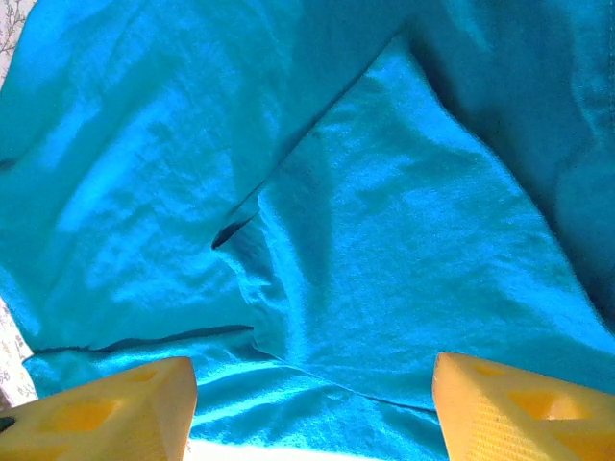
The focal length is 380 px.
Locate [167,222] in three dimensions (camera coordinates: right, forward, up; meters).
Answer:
(-0.098, 0.258, 0.005)

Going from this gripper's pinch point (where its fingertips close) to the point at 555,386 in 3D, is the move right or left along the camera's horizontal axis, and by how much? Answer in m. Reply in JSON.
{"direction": "right", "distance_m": 0.046}

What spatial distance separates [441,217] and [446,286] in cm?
3.3

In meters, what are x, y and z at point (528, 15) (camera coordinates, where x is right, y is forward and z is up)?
(0.076, 0.129, 0.075)

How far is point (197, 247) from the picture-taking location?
250 millimetres

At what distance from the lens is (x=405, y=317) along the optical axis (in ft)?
0.611

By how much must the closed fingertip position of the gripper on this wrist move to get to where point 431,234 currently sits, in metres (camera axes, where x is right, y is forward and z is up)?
(0.053, 0.073, 0.034)

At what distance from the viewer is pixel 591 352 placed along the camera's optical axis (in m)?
0.149

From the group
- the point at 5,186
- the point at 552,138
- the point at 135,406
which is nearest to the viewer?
the point at 135,406

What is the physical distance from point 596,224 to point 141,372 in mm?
157

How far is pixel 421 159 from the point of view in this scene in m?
0.157

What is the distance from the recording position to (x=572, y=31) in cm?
12.5

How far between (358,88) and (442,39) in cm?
3.7

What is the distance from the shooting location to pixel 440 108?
0.143 metres

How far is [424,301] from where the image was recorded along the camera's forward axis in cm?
17.9

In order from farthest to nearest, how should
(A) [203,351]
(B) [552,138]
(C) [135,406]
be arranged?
(A) [203,351]
(B) [552,138]
(C) [135,406]

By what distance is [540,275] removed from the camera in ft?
0.485

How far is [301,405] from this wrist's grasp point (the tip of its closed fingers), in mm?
171

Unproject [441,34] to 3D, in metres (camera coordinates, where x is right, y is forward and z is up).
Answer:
(0.051, 0.143, 0.076)

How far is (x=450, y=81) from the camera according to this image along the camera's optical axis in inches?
5.79

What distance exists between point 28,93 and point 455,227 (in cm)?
32.4

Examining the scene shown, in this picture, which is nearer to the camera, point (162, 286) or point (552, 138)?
point (552, 138)

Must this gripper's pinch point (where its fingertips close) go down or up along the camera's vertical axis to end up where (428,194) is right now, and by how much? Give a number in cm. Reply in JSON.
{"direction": "up", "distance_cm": 5.1}

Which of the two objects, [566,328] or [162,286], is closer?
[566,328]

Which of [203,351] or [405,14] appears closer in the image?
[405,14]

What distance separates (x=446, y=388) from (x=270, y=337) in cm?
16.4

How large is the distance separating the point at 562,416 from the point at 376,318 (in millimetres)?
126
